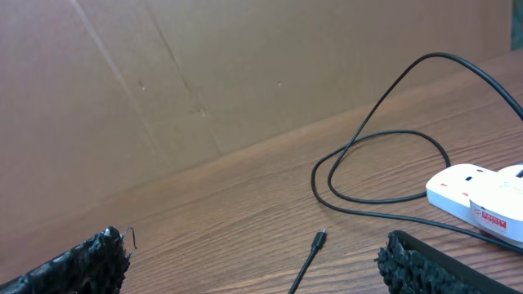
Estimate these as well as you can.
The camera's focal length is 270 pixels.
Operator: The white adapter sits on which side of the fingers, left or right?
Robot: From what I can see, right.
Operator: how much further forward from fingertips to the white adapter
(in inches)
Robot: Roughly 5.4 in.
